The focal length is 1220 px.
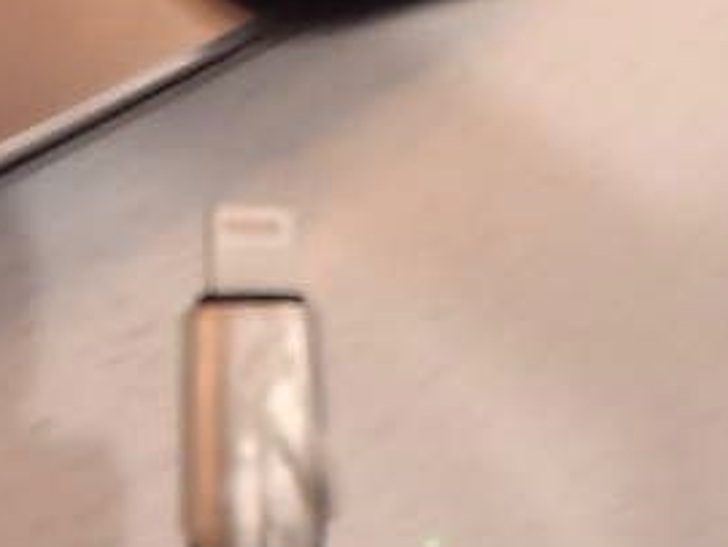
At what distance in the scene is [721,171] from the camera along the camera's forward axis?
26.6cm

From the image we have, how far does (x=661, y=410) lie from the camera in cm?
22.8

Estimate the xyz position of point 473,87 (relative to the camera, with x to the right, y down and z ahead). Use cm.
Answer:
(2.2, -3.8, 24.6)

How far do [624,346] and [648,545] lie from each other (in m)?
0.038

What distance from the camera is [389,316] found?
0.212 m

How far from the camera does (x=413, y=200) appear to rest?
226 millimetres

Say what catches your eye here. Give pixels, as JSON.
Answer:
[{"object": "charging cable", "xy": [254, 408]}]

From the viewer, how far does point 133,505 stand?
7.04 inches

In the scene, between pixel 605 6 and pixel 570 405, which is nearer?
pixel 570 405

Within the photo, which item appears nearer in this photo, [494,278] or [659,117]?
[494,278]

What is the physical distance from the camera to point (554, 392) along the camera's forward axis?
220 millimetres

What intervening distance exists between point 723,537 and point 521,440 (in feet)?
0.139

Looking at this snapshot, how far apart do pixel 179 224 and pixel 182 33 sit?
0.032 metres

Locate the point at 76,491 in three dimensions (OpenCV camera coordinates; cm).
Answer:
(-4.0, 3.1, 17.6)

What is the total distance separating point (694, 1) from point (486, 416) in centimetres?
13.4

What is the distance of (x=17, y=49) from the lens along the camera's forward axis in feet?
0.587

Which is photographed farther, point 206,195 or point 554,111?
point 554,111

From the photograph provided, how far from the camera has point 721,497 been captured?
0.738 feet
